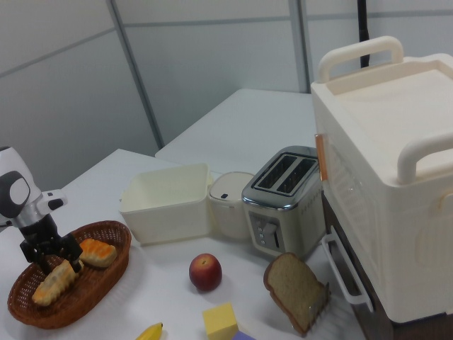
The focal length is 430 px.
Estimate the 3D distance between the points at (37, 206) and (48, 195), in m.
0.042
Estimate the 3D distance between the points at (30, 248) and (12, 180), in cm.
25.1
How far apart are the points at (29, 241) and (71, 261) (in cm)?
10.6
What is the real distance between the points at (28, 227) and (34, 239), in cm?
3.1
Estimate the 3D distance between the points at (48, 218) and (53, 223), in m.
0.022
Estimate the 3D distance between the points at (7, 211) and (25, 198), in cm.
5.2
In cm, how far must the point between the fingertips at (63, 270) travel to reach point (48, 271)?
4.4
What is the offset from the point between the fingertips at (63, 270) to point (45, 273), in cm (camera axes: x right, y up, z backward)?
-4.6, -0.8, -0.3
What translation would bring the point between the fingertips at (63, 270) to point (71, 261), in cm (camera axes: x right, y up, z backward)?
3.6, 3.4, 4.4
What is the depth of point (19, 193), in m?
0.894
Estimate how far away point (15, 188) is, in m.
0.884
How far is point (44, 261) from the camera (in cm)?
109.1
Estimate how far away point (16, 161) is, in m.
0.942
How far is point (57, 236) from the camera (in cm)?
103.4
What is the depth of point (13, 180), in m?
0.887
